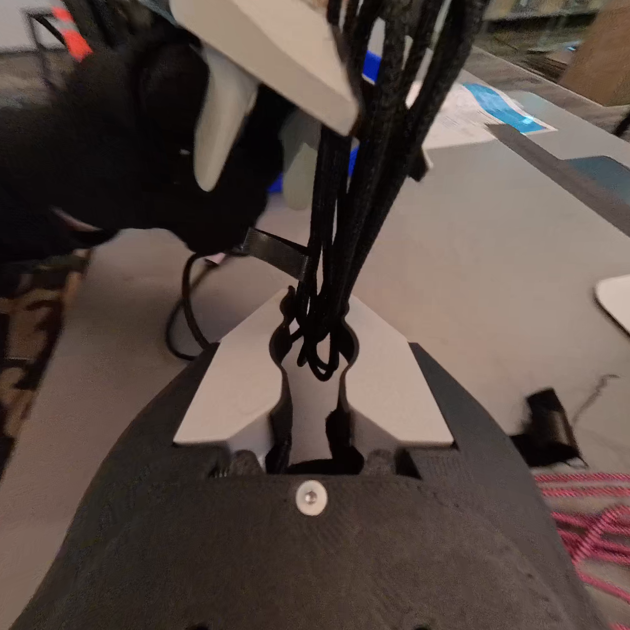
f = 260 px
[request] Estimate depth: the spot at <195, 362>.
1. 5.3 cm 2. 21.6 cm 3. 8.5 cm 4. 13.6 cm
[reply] 3
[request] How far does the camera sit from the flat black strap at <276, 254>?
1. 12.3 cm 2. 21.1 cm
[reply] 1
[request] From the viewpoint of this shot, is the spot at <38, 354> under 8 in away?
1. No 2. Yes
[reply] 1
